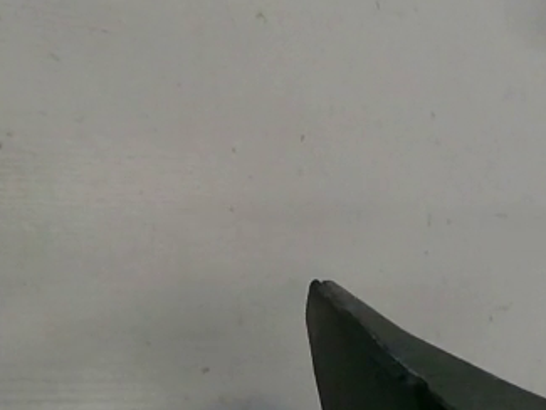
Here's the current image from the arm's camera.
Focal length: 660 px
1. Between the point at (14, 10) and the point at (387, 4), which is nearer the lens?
It looks like the point at (14, 10) is nearer.
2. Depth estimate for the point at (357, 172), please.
38.0 centimetres or so.
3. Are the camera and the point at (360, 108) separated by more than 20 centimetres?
Yep
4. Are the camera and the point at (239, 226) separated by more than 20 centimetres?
Yep
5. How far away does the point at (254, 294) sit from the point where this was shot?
33.8 centimetres or so.
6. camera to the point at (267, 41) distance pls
I'd estimate 35.5 centimetres.
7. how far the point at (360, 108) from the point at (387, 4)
Around 7.2 centimetres, point to point.
